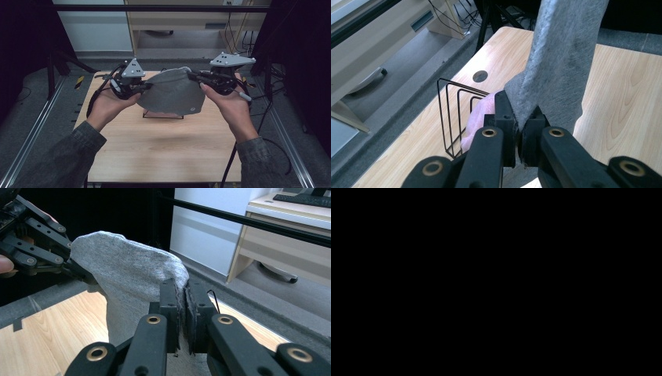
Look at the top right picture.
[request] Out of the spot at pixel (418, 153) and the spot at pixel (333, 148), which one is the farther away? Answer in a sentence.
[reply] As for the spot at pixel (418, 153) and the spot at pixel (333, 148), the farther away is the spot at pixel (333, 148).
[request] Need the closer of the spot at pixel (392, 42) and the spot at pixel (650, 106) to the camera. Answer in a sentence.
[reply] Comparing the spot at pixel (392, 42) and the spot at pixel (650, 106), the smaller distance from the camera belongs to the spot at pixel (650, 106).
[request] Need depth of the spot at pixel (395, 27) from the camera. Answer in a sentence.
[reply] The spot at pixel (395, 27) is at a depth of 48.7 inches.
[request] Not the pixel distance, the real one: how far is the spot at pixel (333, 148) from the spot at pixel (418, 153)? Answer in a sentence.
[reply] The distance of the spot at pixel (333, 148) from the spot at pixel (418, 153) is about 46.5 inches.
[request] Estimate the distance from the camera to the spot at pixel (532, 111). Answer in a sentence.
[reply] Along the camera's viewing axis, the spot at pixel (532, 111) is 3.5 inches out.
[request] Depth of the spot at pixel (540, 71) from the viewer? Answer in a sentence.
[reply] The range from the camera to the spot at pixel (540, 71) is 3.5 inches.
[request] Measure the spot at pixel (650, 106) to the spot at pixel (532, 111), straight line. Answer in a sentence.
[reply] Measured point to point, the spot at pixel (650, 106) and the spot at pixel (532, 111) are 16.8 inches apart.
